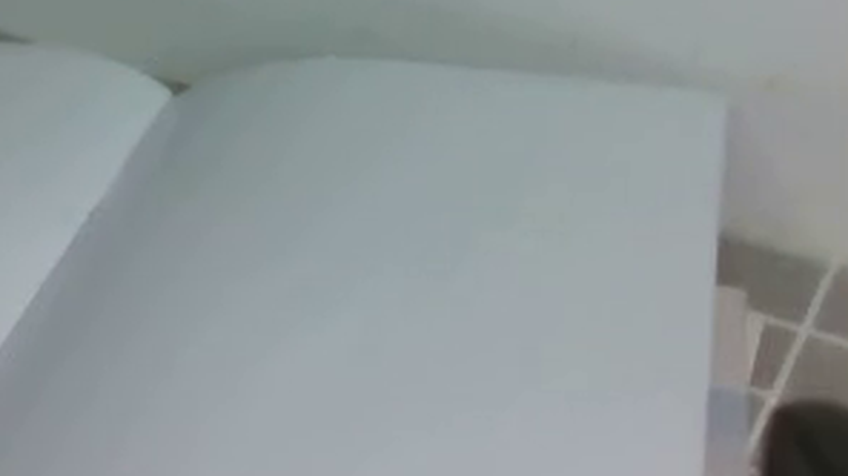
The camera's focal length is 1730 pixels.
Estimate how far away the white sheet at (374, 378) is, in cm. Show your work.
Real size ≈ 20.4 cm
Endpoints: (8, 341), (704, 413)
Apparent size = √((704 - 8)² + (413 - 341)²) = 700 px
Depth = focal length × real size / apparent size = 1730 × 20.4 / 700 = 50.4 cm
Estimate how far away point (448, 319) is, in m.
0.516
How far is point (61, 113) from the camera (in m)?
0.653
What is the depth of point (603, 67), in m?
0.653
